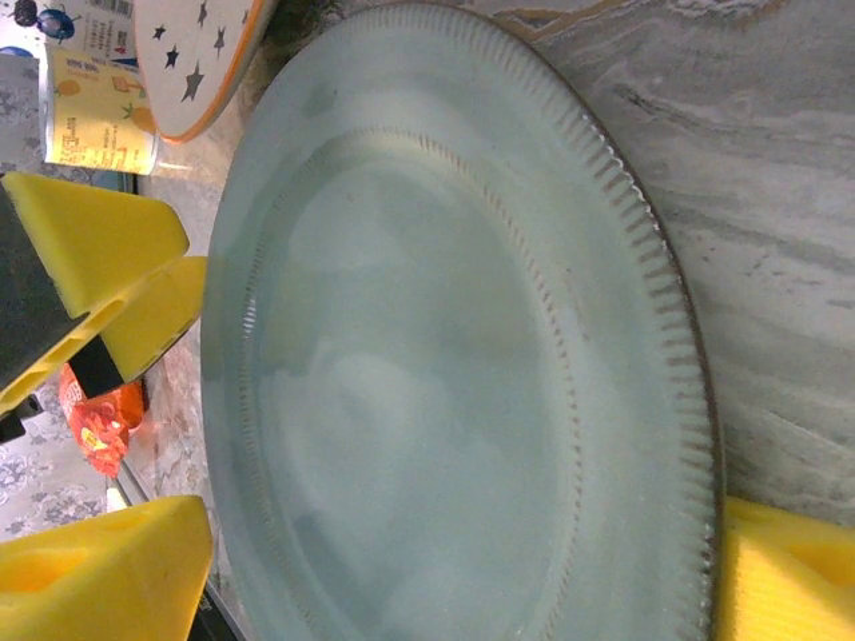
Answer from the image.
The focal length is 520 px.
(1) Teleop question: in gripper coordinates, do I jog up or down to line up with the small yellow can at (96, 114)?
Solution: For pointing at the small yellow can at (96, 114), the required vertical shift in the gripper's frame is up.
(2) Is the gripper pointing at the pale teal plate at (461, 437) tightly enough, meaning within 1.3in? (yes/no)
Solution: Yes.
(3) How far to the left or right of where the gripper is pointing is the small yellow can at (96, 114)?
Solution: 0.22m to the left to line up with the small yellow can at (96, 114).
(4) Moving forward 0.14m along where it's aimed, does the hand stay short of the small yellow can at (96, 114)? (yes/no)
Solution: Yes.
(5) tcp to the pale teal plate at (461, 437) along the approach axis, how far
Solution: Something like 0.04m.
